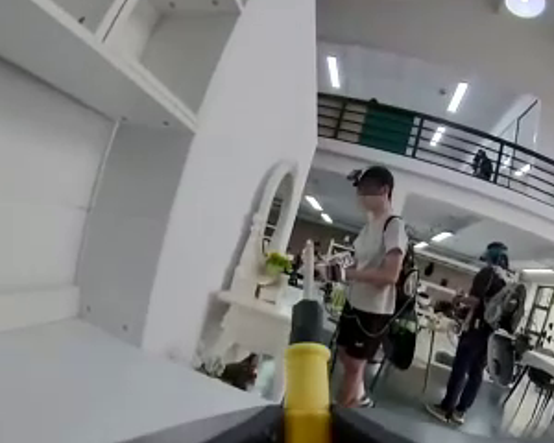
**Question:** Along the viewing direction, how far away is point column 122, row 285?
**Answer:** 60.2 centimetres.

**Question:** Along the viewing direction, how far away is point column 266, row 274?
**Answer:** 176.9 centimetres.

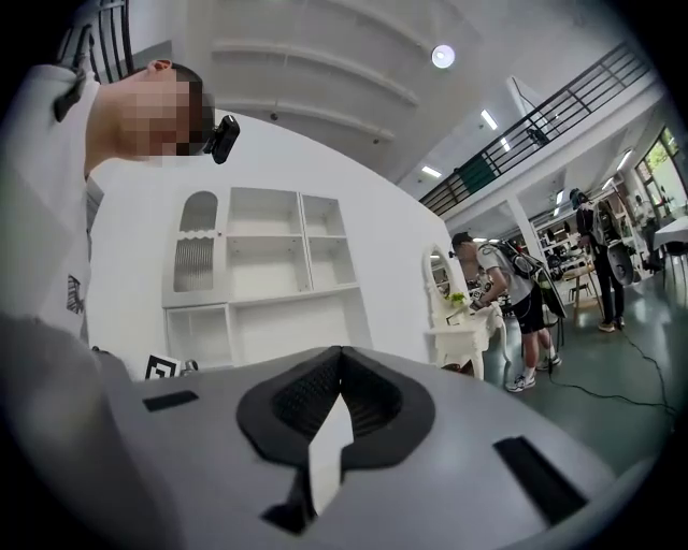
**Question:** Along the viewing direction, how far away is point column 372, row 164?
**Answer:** 501.9 centimetres.

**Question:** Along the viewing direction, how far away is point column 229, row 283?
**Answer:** 65.6 centimetres.

